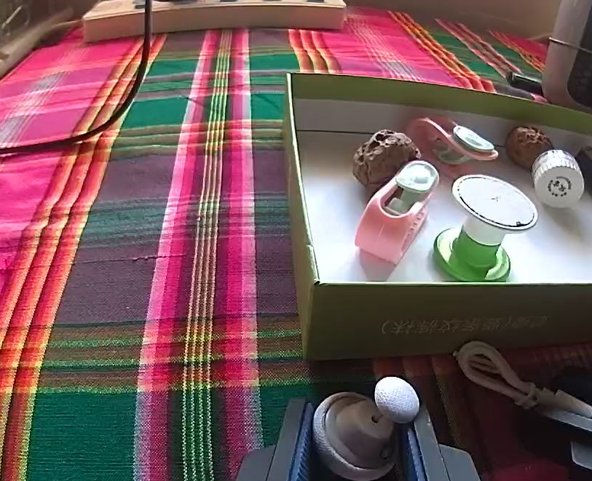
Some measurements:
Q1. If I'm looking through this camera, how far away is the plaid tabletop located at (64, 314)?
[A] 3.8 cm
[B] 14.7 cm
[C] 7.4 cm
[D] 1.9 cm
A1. [B]

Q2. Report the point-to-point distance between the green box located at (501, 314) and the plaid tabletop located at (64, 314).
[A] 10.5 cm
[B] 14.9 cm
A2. [B]

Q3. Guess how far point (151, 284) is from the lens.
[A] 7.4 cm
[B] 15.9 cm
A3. [B]

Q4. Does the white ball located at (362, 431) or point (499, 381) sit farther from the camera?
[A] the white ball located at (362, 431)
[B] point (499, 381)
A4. [B]

